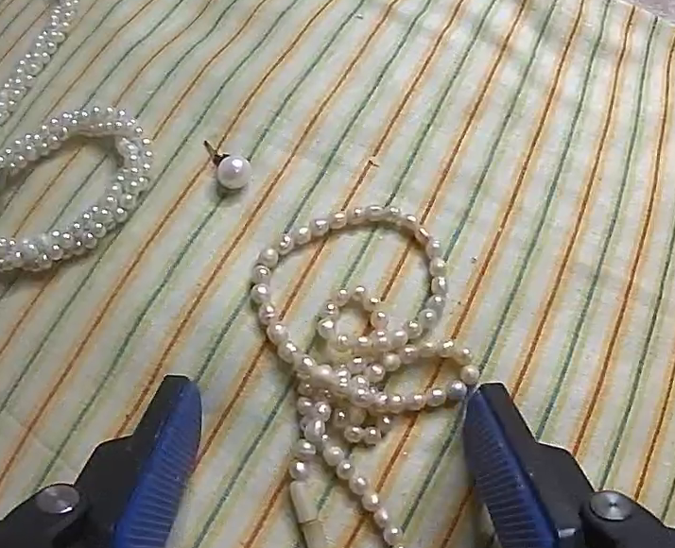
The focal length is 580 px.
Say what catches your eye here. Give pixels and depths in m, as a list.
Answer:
- striped cloth (560, 166): 0.148 m

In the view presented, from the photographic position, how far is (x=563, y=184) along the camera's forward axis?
0.480ft

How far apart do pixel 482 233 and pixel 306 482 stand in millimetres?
72

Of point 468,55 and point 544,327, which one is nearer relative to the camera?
point 544,327

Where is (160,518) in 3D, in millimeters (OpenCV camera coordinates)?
(-29, 42, 89)

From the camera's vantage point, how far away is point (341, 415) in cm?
12.2

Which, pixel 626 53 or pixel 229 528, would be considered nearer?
pixel 229 528

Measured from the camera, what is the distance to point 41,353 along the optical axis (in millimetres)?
125

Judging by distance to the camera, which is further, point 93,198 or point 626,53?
point 626,53

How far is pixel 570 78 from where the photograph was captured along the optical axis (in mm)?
160

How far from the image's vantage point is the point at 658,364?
127 millimetres

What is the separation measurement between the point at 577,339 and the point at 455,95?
0.07 metres

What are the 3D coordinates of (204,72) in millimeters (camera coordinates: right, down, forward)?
(-39, -58, 159)

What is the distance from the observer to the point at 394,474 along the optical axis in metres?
0.12

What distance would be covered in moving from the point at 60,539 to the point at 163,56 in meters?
0.14

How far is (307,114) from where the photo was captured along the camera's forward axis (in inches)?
6.02

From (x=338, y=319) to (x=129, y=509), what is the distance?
6.8 cm

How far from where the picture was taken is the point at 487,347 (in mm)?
129
